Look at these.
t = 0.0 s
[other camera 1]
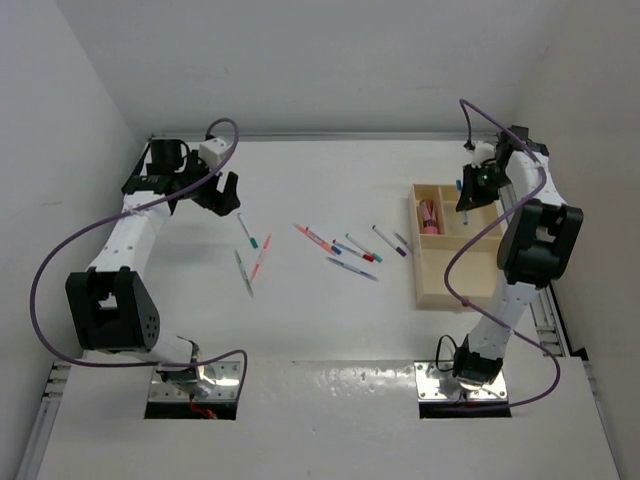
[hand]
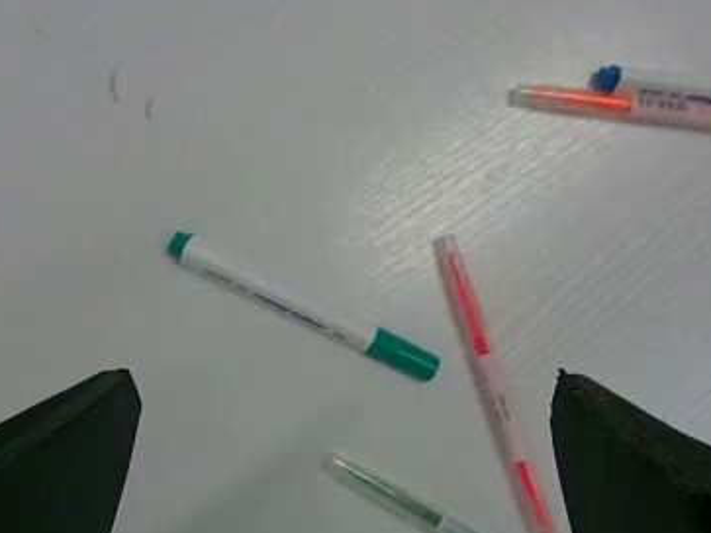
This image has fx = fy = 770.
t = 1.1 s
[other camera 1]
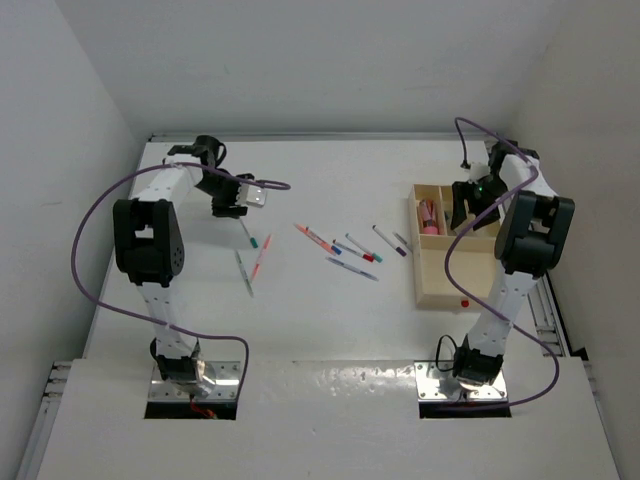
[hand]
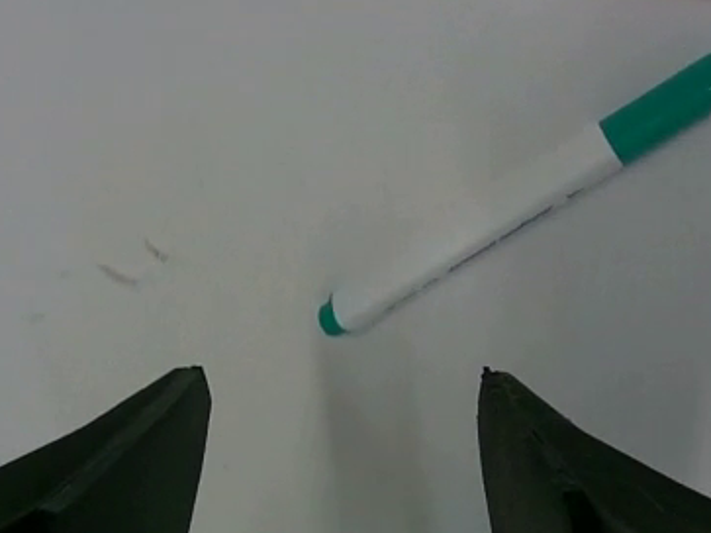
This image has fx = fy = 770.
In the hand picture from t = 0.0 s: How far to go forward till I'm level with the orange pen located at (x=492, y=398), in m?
Approx. 0.096 meters
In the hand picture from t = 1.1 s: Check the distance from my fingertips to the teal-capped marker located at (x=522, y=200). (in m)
Approx. 0.080 meters
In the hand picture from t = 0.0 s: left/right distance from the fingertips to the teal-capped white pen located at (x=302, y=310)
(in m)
0.021 meters left
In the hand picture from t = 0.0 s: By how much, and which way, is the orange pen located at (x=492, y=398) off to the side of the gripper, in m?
0.059 meters right
